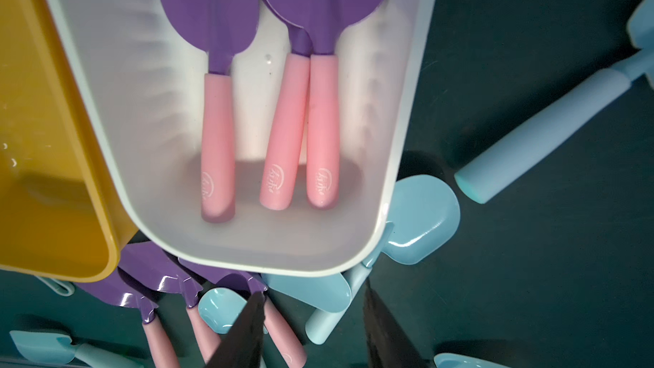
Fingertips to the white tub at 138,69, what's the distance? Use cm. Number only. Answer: 16.0
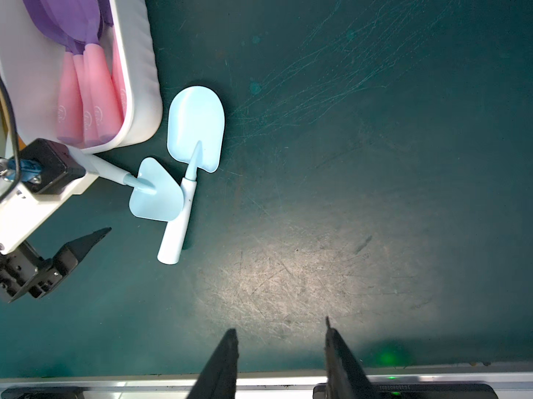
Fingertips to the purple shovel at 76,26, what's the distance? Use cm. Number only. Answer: 38.1
